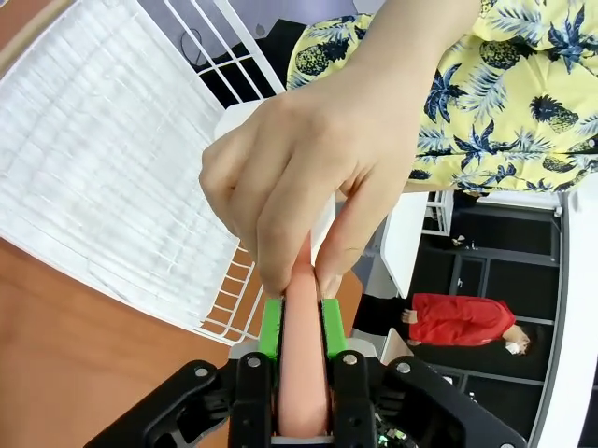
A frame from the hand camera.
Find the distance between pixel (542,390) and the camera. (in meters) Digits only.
3.22
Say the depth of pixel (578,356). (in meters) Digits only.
3.02
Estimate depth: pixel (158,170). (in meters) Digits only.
0.42
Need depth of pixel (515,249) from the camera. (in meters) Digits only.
4.54
